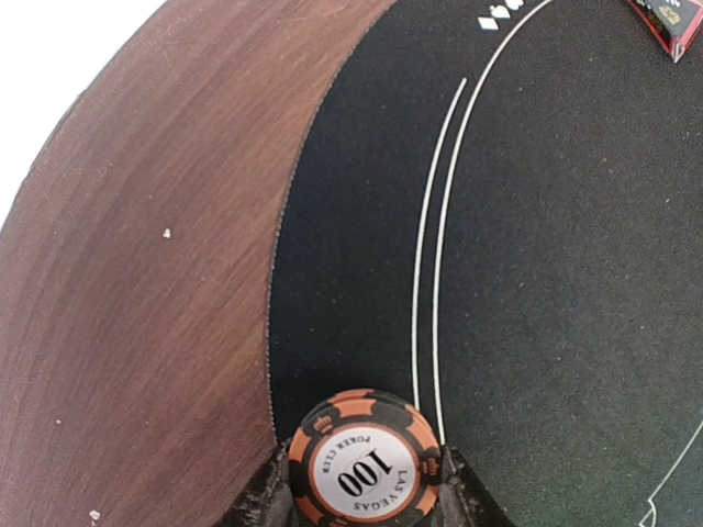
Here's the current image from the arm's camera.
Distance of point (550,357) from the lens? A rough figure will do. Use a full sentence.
The distance between the lens and point (550,357) is 10 cm.
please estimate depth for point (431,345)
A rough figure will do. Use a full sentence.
Along the camera's viewing axis, point (431,345) is 11 cm out.
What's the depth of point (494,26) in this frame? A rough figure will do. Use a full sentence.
The depth of point (494,26) is 12 cm.
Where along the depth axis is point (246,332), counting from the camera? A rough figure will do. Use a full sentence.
The camera sees point (246,332) at a depth of 12 cm.
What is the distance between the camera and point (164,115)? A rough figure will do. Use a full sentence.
The estimated depth of point (164,115) from the camera is 14 cm.
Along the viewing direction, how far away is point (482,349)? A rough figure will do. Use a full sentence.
Point (482,349) has a depth from the camera of 10 cm.
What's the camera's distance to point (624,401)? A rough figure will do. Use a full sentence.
Point (624,401) lies at roughly 9 cm from the camera.
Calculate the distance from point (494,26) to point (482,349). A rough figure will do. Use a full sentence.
The distance separating point (494,26) and point (482,349) is roughly 13 cm.
